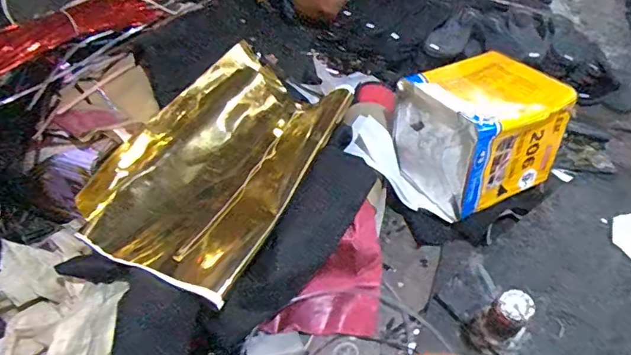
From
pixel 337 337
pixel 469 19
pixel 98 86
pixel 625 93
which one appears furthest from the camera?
pixel 469 19

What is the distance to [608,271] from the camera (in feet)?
2.908

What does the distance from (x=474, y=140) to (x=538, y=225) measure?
0.260 m

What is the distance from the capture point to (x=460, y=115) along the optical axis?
0.842m

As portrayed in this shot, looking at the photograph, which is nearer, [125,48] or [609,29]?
[125,48]

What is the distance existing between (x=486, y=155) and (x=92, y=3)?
2.721ft

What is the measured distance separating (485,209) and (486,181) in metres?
0.078

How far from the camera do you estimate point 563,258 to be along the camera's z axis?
2.976 ft

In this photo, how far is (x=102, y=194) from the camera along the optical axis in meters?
0.826

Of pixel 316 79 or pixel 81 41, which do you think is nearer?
pixel 81 41

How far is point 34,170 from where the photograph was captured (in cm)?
84.3

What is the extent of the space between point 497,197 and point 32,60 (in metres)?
0.950

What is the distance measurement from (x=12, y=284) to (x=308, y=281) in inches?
19.81

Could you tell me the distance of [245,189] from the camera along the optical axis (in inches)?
33.62

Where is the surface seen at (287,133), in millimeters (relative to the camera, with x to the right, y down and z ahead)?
(-58, -93, 987)

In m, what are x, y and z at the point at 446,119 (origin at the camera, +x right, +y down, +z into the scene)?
(0.258, -0.113, 0.919)

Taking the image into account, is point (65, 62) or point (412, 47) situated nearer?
point (65, 62)

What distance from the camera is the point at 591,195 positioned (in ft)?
3.322

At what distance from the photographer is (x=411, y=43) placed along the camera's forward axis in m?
1.411

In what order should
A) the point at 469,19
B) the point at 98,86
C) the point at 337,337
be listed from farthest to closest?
the point at 469,19 > the point at 98,86 > the point at 337,337

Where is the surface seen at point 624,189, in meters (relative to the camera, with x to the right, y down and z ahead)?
(0.689, 0.026, 1.042)

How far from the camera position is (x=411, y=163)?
3.381 ft

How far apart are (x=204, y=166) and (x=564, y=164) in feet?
2.718
